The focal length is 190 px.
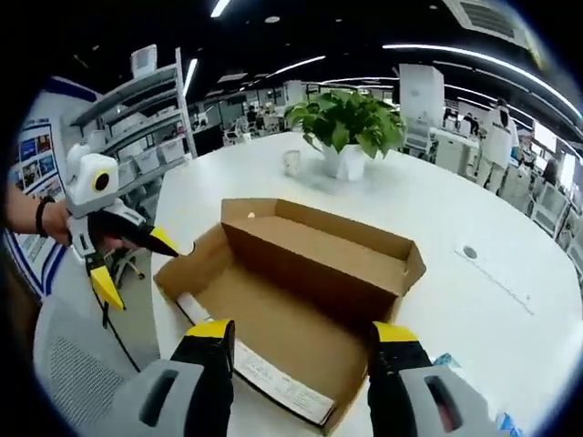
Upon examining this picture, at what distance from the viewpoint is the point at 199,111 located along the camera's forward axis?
168.27 inches

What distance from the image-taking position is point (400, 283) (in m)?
0.204

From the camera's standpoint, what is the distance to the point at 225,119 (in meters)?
4.802

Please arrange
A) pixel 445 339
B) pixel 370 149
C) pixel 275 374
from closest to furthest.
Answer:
1. pixel 275 374
2. pixel 445 339
3. pixel 370 149

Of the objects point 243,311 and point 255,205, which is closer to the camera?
point 243,311

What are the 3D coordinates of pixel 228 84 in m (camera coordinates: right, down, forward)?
(-2.216, -4.576, 4.207)

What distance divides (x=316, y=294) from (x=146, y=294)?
5.578 ft

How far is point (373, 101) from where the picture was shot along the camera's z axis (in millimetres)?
442

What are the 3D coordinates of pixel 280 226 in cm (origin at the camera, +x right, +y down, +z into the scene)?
(-3.9, -1.5, 35.2)

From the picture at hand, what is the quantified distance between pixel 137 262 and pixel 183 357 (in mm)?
2237

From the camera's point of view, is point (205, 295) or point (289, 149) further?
point (289, 149)

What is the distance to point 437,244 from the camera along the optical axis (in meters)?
0.344

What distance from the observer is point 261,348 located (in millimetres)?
221

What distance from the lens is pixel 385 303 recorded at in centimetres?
18.8

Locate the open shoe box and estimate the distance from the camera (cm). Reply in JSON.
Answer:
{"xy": [301, 273], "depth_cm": 25.5}

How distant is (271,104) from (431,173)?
5.944 m

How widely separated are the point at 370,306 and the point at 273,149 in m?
1.068

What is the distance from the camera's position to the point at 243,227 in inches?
11.74
